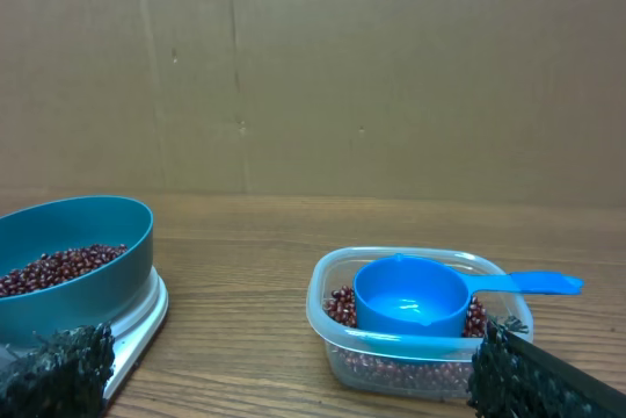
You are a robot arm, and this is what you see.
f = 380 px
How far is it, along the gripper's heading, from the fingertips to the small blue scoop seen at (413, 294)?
I'd say 0.194 m.
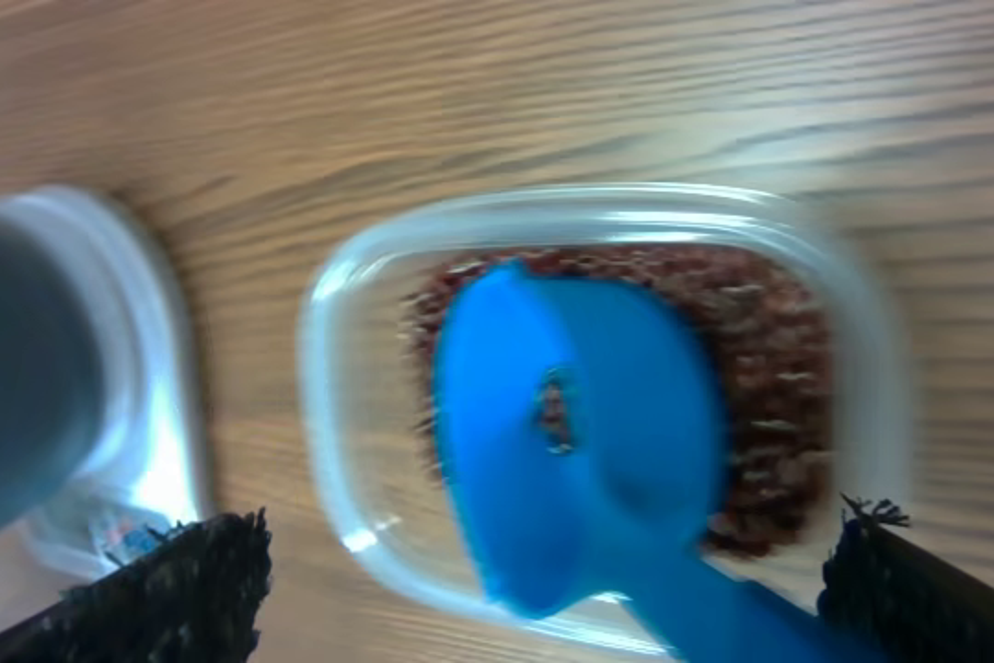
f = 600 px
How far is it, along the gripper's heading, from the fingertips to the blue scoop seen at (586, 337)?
I'd say 0.071 m.
